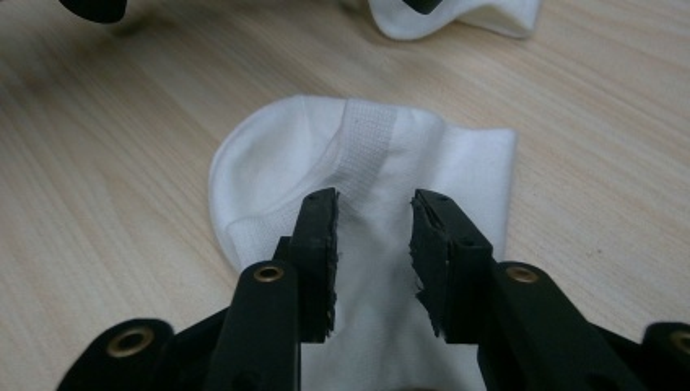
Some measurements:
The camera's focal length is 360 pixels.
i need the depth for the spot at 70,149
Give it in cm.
Approximately 13.9cm.
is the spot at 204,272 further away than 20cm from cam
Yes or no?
No.
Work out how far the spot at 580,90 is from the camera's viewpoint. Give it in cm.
Approximately 13.8cm.
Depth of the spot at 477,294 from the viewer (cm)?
Approximately 7.0cm.
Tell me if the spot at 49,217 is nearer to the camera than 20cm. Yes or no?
Yes.
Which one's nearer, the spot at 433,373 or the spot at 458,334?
The spot at 458,334.
